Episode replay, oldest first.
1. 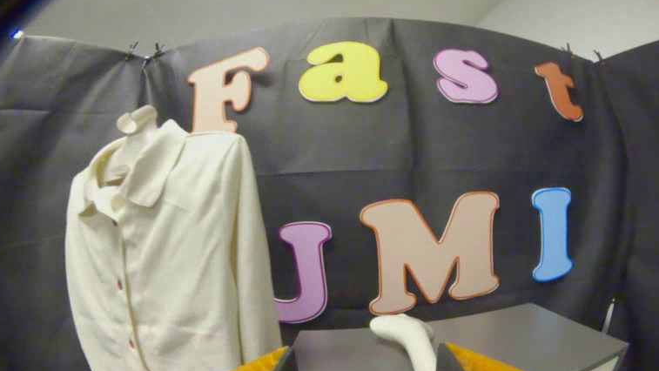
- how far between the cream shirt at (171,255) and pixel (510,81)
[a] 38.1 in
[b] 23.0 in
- [a] 38.1 in
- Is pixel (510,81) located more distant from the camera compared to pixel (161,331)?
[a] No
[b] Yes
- [b] Yes
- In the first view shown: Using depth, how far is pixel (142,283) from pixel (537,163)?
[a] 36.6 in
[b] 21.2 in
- [a] 36.6 in
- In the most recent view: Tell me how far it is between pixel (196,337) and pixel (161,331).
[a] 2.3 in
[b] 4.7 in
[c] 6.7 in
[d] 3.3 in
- [a] 2.3 in
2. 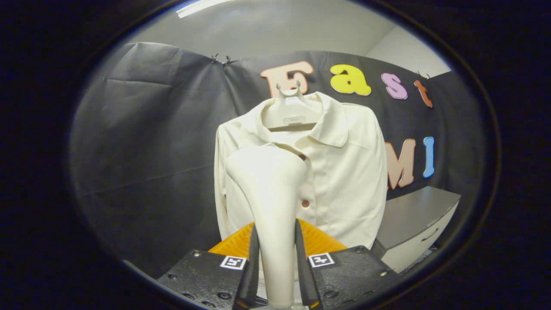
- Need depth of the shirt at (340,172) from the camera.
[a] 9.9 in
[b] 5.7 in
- [a] 9.9 in
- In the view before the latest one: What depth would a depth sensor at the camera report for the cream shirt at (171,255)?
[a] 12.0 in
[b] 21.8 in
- [a] 12.0 in
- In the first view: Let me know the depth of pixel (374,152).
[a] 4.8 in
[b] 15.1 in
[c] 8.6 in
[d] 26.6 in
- [d] 26.6 in
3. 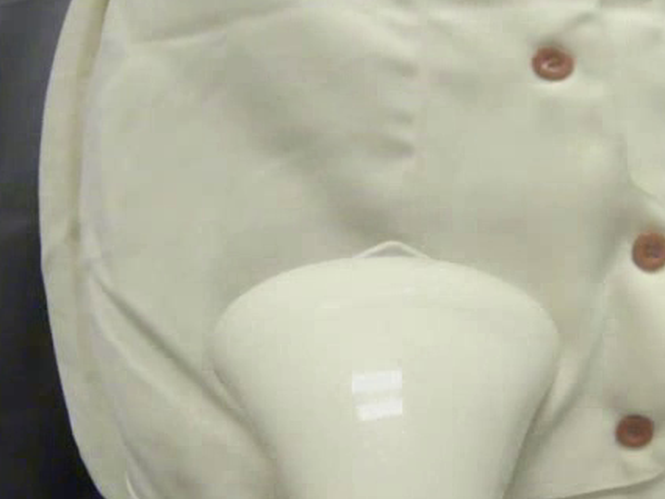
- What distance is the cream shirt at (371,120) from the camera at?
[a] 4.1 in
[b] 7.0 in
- [b] 7.0 in
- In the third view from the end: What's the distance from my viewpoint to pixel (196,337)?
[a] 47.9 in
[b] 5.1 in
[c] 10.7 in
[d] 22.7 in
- [c] 10.7 in
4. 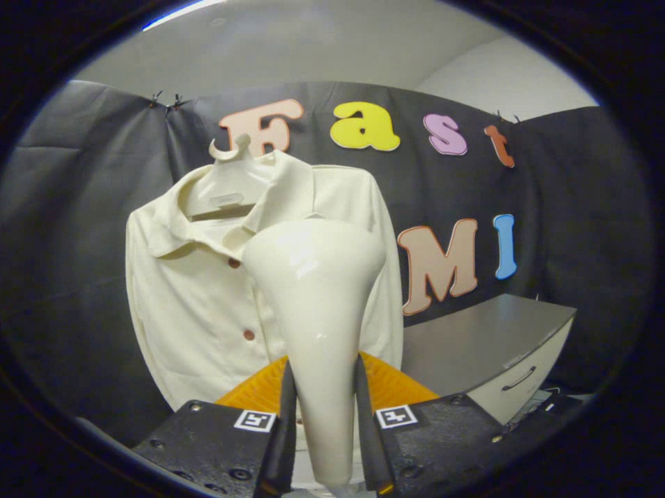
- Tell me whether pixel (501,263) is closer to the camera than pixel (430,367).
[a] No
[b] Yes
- [a] No
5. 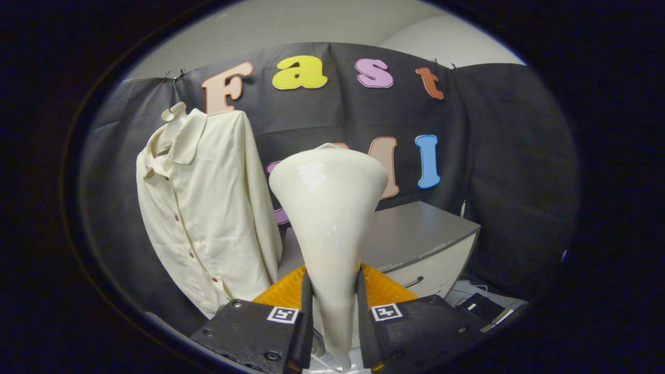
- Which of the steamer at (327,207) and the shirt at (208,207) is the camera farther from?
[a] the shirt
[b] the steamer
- [a] the shirt
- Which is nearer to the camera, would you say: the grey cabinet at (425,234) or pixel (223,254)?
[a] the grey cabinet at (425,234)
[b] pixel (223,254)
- [b] pixel (223,254)
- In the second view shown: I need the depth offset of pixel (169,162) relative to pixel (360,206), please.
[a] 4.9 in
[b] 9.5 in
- [a] 4.9 in
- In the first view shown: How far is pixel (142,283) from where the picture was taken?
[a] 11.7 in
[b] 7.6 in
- [a] 11.7 in
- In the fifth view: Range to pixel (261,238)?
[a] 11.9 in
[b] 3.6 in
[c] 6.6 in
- [a] 11.9 in
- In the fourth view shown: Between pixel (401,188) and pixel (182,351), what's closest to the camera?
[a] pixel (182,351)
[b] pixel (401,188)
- [a] pixel (182,351)
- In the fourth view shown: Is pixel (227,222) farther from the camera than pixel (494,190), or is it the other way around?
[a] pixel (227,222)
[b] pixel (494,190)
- [b] pixel (494,190)
